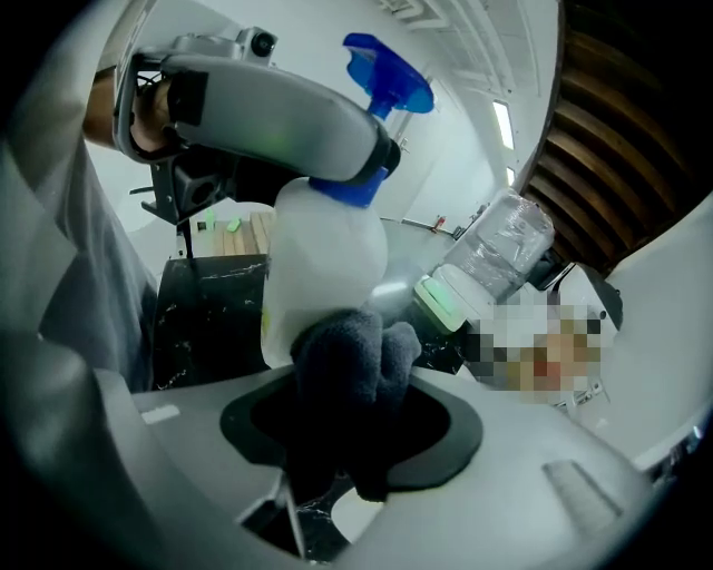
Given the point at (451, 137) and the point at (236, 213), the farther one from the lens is the point at (451, 137).
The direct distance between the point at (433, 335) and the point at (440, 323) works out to 4.5 cm.
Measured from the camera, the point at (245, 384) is 6.1 cm away.
